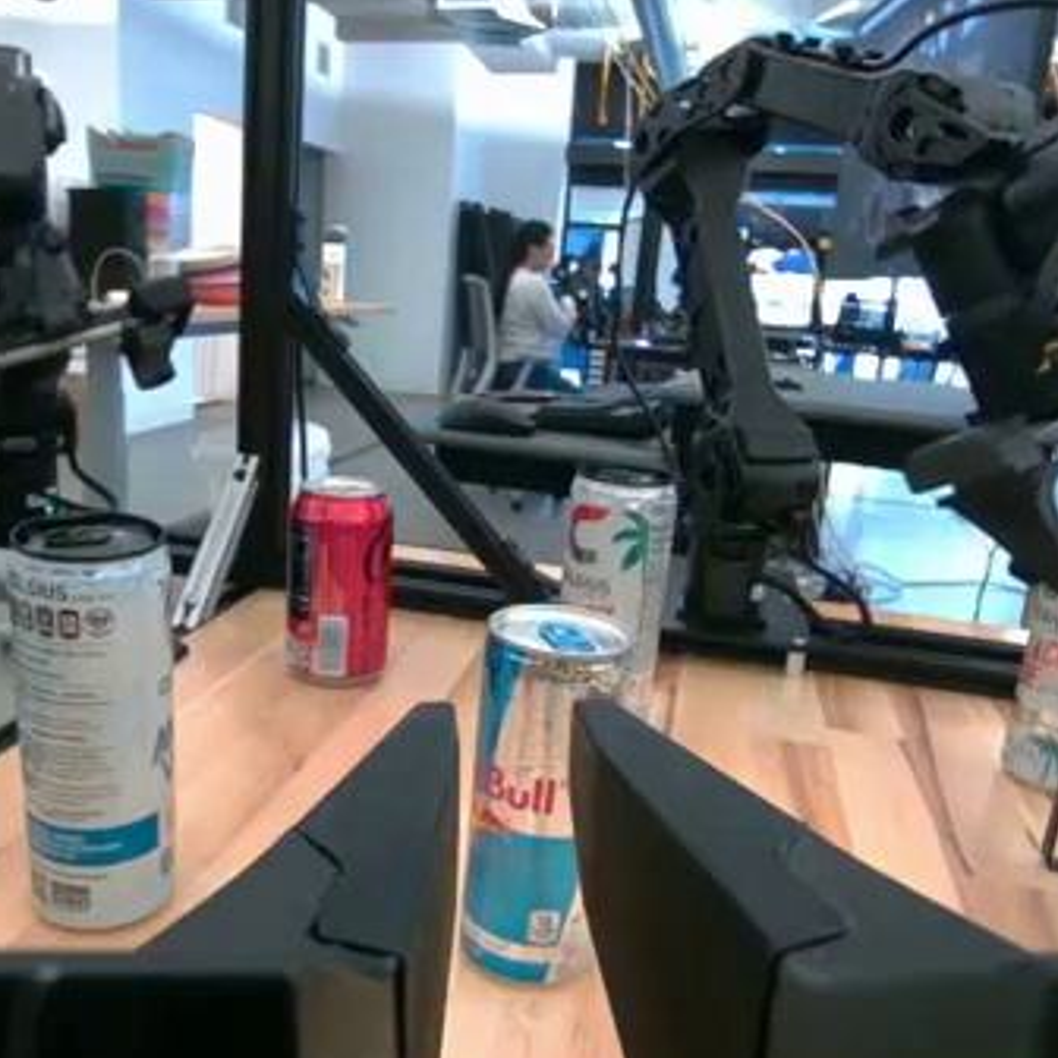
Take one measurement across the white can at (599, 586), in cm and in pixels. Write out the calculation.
Real span ≈ 5.6 cm
Endpoints: (561, 582), (665, 593)
Span in pixels = √((665 - 561)² + (593 - 582)²) = 105 px
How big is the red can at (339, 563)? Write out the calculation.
Real span ≈ 12.4 cm
Endpoints: (335, 682), (343, 477)
Span in pixels = √((343 - 335)² + (682 - 477)²) = 205 px
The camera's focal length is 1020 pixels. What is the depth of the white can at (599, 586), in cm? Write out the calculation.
Distance from the camera = focal length · real span / span in pixels = 1020 · 5.6 / 105 = 54.4 cm
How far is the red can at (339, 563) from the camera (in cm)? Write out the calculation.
Distance from the camera = focal length · real span / span in pixels = 1020 · 12.4 / 205 = 61.7 cm
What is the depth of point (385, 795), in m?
0.08
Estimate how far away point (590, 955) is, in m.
0.40
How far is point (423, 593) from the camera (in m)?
0.78
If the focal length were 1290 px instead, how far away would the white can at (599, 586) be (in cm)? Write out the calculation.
Distance from the camera = focal length · real span / span in pixels = 1290 · 5.6 / 105 = 68.8 cm
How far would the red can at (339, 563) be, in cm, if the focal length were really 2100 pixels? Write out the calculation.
Distance from the camera = focal length · real span / span in pixels = 2100 · 12.4 / 205 = 127.0 cm
